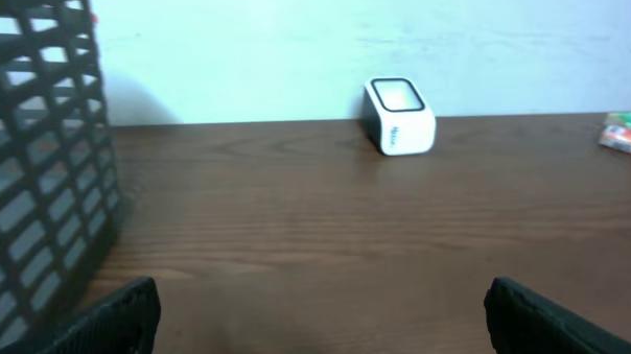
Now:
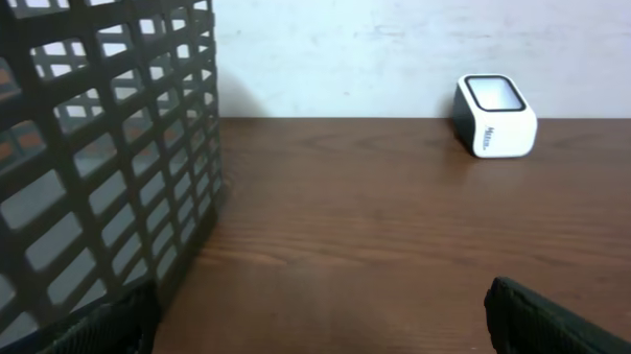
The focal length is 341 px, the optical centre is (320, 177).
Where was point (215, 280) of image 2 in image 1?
hidden
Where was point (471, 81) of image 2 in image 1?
[377, 84]
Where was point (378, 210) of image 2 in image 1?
[291, 212]
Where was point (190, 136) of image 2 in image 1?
[69, 147]
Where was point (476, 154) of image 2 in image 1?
[385, 152]
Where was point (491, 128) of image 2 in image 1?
[396, 128]
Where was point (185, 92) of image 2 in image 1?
[59, 99]
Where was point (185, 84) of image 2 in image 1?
[58, 90]
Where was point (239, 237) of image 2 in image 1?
[143, 253]
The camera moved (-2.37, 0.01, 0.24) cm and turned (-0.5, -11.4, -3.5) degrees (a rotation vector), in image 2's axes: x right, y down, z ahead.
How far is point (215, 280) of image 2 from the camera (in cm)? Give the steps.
In image 1: hidden, so can't triangulate
Depth by eye ≈ 30.9 cm
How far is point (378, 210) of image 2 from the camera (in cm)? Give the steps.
In image 1: (291, 212)
Lens distortion: small
Without the rotation = (291, 212) rotated by (0.5, 11.4, 3.5) degrees = (357, 209)
Disparity in x = 357 − 378 = -21 px
Pixels from centre = 357 − 320 = 37 px
Depth = (focal length × move right − pixels from centre × move ahead) / disparity = (341 × (-2.37) − 37 × 0.24) / (-21) = (-808.17 − 8.88) / (-21) = -817.05 / (-21) = 38.9 cm
